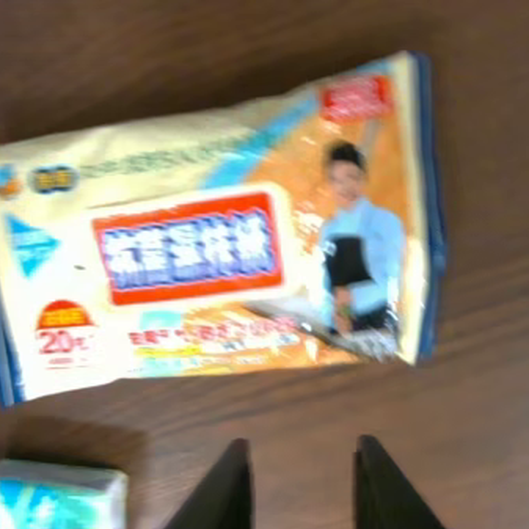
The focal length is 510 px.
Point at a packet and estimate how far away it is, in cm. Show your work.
Position in the image: (209, 242)
Edge pixels: (188, 115), (235, 373)
Size in pixels = √((235 - 188)² + (373 - 115)²) = 262 px
Real size ≈ 12.0 cm
Depth = focal length × real size / size in pixels = 510 × 12.0 / 262 = 23.4 cm
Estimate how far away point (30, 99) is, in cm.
25.9
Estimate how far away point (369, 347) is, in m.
0.234
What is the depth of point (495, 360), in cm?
25.1
